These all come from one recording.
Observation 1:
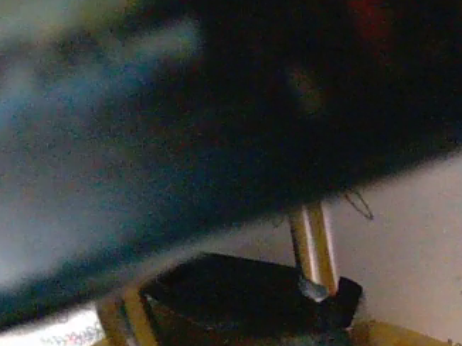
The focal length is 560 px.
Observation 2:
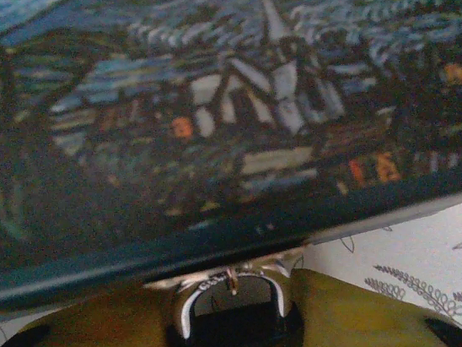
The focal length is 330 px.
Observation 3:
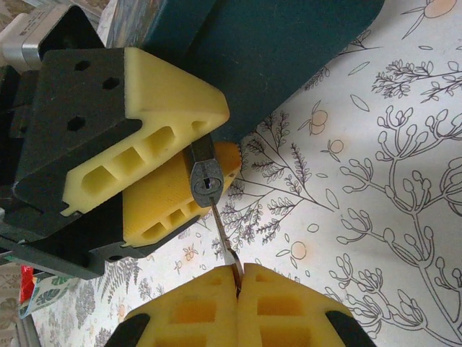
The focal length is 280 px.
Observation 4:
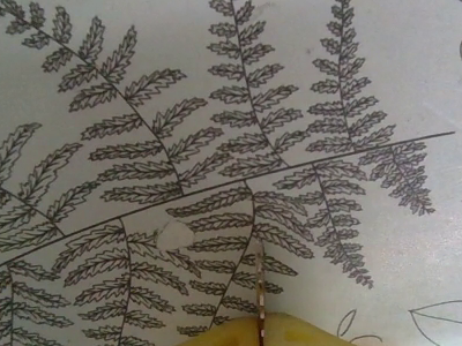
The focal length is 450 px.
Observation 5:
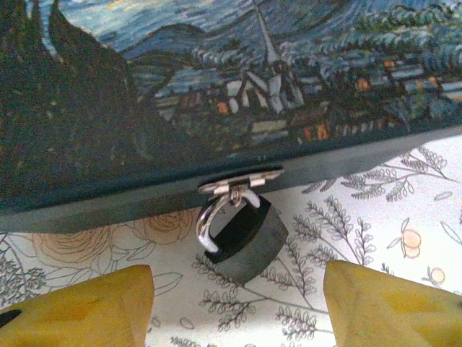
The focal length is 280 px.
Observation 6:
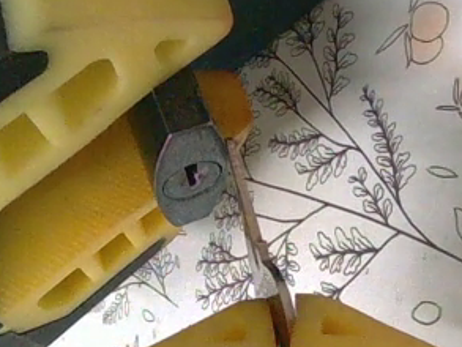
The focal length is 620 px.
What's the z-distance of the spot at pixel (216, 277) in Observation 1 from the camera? 85 millimeters
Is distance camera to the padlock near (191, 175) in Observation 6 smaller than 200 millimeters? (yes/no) yes
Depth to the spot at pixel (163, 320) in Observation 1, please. 81 millimeters
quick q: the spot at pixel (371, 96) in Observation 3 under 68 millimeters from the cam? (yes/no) no
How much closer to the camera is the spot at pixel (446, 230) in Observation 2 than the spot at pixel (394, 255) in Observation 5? 25 millimeters
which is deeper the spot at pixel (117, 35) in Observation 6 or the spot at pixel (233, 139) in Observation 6 the spot at pixel (233, 139) in Observation 6
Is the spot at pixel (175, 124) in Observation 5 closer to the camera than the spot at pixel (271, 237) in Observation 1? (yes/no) yes
